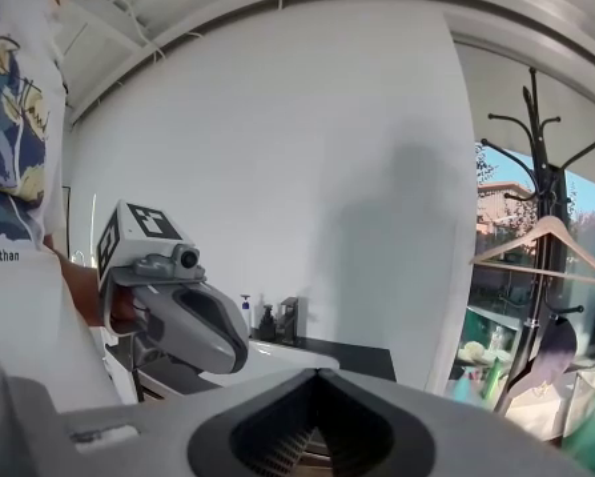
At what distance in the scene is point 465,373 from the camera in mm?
636

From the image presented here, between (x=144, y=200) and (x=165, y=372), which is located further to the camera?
(x=144, y=200)

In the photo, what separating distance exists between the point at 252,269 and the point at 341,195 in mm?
488

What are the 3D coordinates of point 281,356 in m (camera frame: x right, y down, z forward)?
(-0.068, 0.443, 0.680)

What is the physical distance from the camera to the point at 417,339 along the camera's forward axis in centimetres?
63.3

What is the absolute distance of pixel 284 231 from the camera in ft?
2.714

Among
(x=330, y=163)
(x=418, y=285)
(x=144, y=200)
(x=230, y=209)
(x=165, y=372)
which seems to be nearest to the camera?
(x=165, y=372)

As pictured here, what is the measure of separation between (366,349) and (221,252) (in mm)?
765

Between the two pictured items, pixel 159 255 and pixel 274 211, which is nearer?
pixel 159 255

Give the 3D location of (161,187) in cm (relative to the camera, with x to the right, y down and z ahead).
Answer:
(-80.7, -32.0, 109.3)

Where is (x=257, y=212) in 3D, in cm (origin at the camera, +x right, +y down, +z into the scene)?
(-17.3, -11.3, 87.2)

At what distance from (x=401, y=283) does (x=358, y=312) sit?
0.653 feet

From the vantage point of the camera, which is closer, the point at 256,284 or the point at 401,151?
the point at 401,151

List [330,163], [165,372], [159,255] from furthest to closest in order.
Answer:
[330,163] > [165,372] > [159,255]

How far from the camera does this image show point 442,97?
646mm

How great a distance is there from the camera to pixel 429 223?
0.650 metres

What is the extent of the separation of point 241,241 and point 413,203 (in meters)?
0.724

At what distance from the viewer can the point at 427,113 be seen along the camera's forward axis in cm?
66.5

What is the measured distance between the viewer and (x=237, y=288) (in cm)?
88.8

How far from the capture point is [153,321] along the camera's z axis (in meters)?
0.125

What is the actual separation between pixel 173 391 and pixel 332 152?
95.1 cm

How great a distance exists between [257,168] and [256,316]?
65.5 centimetres

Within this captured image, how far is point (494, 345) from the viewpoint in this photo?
2.894 ft
